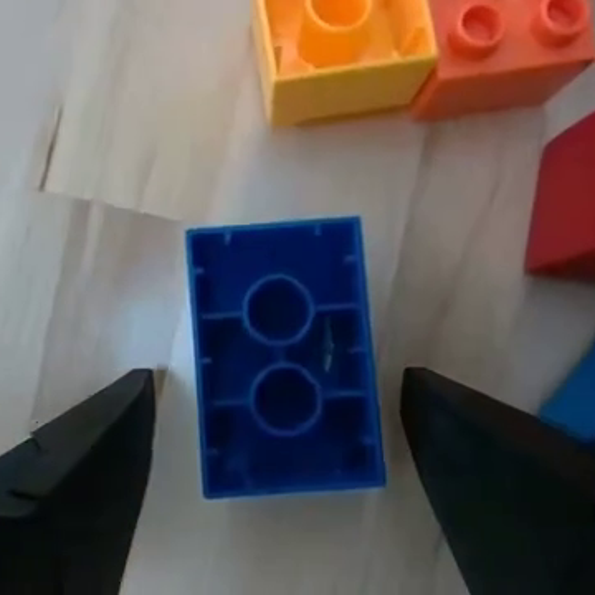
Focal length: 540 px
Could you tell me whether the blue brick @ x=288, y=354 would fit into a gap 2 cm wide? nope
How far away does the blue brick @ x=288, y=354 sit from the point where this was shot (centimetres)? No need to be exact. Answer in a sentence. Looking through the camera, the blue brick @ x=288, y=354 is about 10 cm away.
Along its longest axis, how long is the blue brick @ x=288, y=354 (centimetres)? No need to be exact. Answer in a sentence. At its longest, the blue brick @ x=288, y=354 measures roughly 5 cm.
